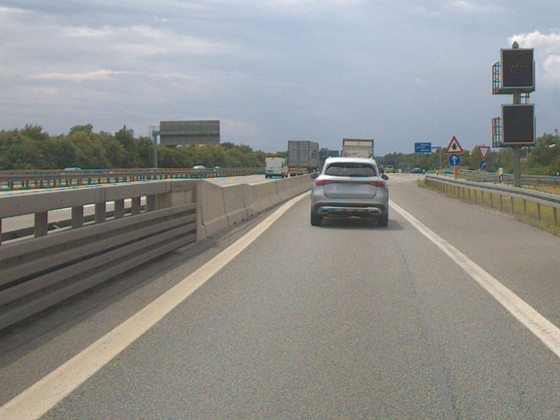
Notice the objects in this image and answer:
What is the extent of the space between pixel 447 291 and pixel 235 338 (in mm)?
3839

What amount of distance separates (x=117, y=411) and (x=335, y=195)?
651 inches

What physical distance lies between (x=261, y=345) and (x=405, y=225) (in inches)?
627

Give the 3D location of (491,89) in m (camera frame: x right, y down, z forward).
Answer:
(9.42, -5.11, 43.17)

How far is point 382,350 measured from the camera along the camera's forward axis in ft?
26.8

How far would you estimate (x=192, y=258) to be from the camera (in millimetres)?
15544

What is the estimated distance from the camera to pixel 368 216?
22611mm

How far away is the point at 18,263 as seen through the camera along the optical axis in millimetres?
9156

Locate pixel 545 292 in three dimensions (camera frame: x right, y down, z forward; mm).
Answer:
(3167, 950, 11611)

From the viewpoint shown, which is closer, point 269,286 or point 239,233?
point 269,286

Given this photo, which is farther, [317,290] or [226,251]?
[226,251]

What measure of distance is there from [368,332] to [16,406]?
3460mm

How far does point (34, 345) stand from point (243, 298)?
3.20 metres

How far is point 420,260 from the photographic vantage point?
50.9 ft

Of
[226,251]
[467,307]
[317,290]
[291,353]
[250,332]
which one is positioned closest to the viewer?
[291,353]

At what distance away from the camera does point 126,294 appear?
11595 mm

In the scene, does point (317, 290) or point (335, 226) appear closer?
point (317, 290)

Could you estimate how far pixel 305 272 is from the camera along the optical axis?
13.7m

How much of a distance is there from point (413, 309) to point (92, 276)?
11.9ft

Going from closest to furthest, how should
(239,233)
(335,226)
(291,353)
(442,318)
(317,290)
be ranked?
(291,353) < (442,318) < (317,290) < (239,233) < (335,226)

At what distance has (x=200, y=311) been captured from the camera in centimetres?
1018

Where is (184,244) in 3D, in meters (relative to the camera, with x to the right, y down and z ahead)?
(-1.60, 0.55, 16.95)

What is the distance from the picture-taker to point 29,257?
30.8 feet
